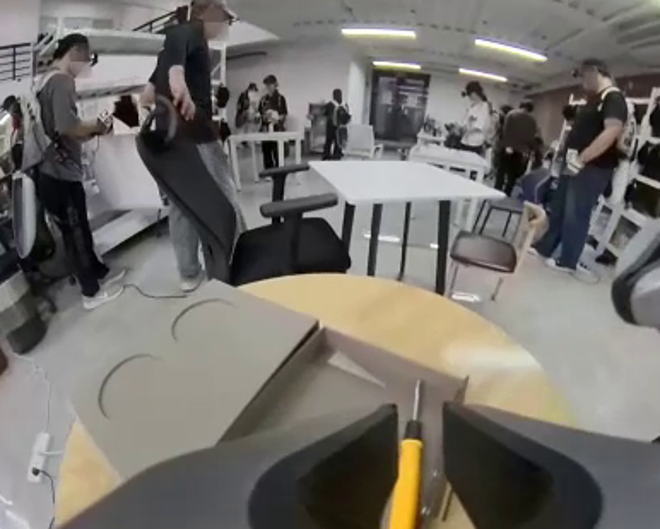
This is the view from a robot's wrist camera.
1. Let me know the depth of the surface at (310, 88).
531.1 centimetres
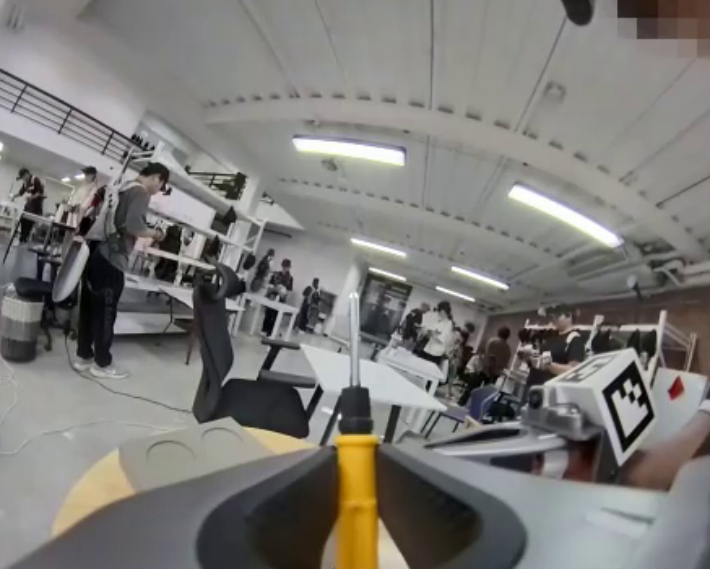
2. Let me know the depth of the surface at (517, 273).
463.0 centimetres
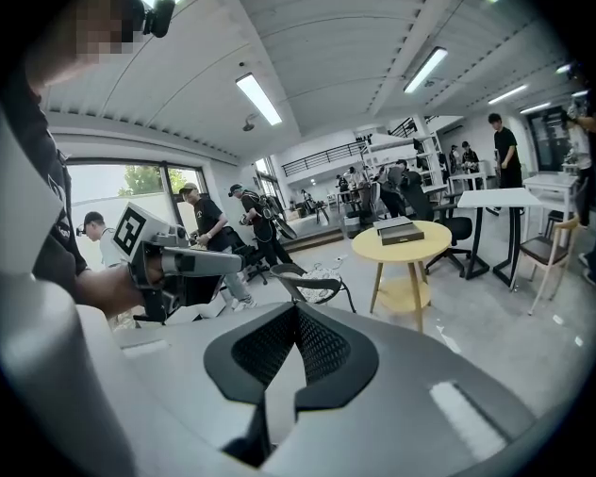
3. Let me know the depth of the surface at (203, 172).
265.6 centimetres
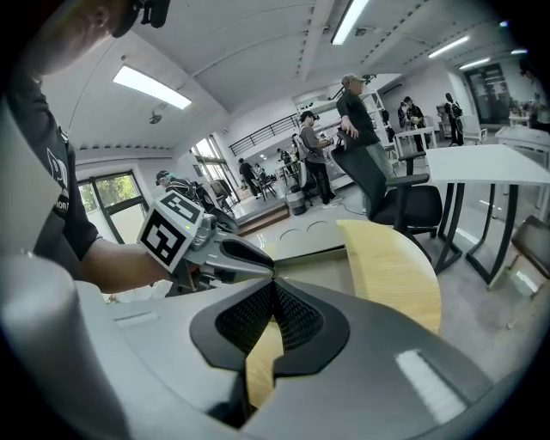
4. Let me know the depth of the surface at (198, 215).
17.1 centimetres
